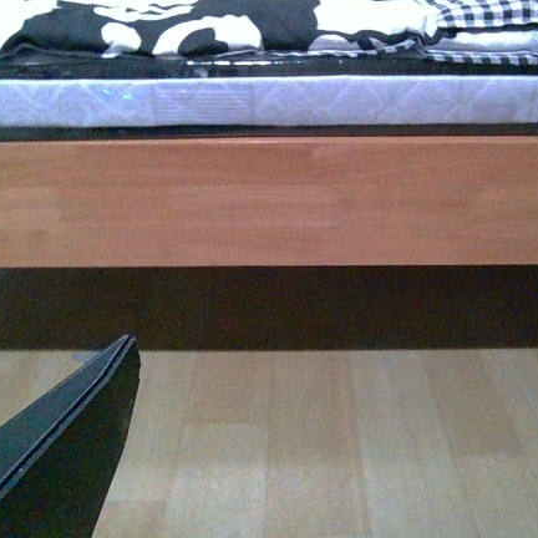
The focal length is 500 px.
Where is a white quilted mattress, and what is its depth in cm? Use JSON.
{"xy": [336, 99], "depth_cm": 59.3}
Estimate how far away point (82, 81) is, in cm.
57.7
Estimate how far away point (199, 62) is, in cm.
59.4
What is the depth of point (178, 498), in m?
0.649
